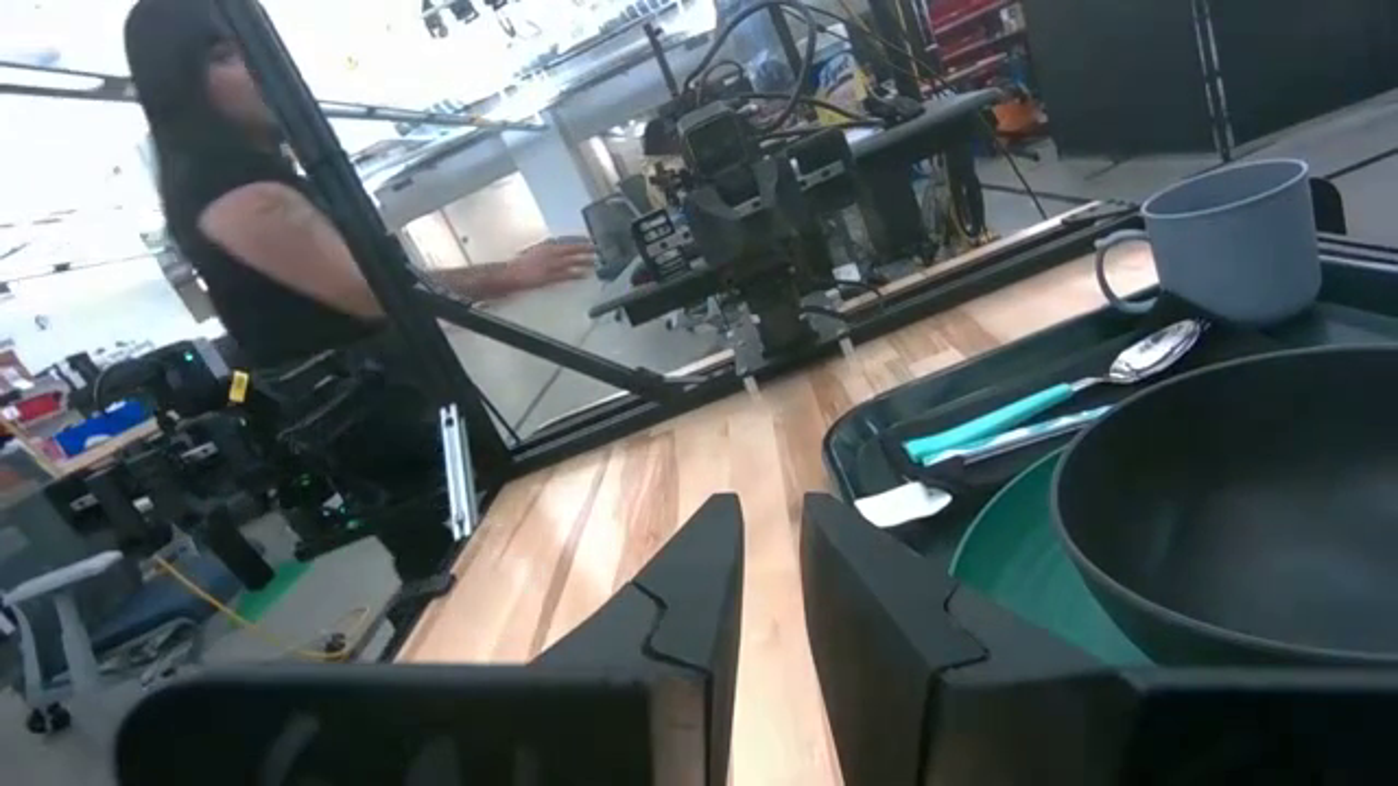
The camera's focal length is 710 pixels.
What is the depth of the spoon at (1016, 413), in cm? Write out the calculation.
Real span: about 19.7 cm
Endpoints: (915, 459), (1202, 332)
Apparent span = sqrt((1202 - 915)^2 + (459 - 332)^2) = 314 px
Depth = focal length * real span / apparent span = 710 * 19.7 / 314 = 44.5 cm
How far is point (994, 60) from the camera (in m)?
4.363
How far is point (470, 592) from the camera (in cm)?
57.5
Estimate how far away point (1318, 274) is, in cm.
42.9
